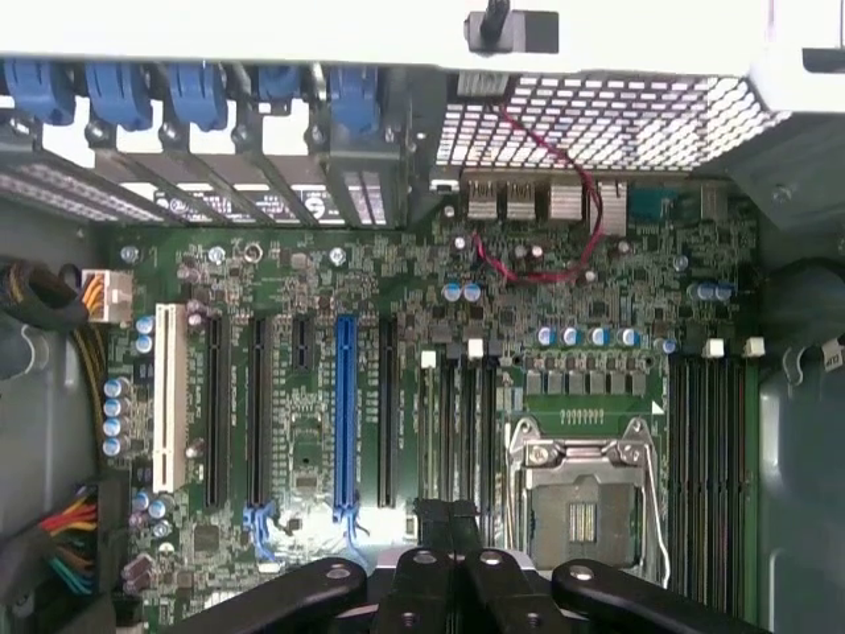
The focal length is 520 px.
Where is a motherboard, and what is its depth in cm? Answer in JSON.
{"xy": [324, 379], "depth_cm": 25.4}
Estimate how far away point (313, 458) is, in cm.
25.3
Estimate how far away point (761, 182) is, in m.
0.201
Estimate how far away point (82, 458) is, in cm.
24.0
